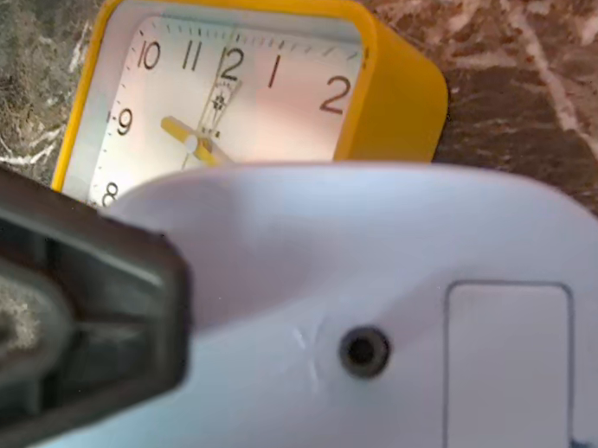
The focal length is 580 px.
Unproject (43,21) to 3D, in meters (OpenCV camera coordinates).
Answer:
(-0.155, -0.115, 0.371)

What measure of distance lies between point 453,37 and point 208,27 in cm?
9.0

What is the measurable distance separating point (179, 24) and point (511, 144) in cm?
13.4

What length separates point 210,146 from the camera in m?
0.208

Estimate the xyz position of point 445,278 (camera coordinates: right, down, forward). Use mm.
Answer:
(18, 6, 69)

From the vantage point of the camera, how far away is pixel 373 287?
2.76 inches

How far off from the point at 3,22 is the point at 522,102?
1.207 ft

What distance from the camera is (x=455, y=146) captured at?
179 millimetres

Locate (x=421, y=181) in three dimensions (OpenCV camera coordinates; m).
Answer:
(0.015, -0.005, 0.071)

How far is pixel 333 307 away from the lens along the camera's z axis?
0.229ft

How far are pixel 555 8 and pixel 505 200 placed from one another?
0.395 feet

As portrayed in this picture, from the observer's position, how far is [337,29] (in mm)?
169

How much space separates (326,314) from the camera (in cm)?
7.0

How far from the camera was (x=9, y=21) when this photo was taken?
40.1 centimetres

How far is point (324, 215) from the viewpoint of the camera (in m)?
0.072

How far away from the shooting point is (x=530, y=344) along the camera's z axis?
0.221ft
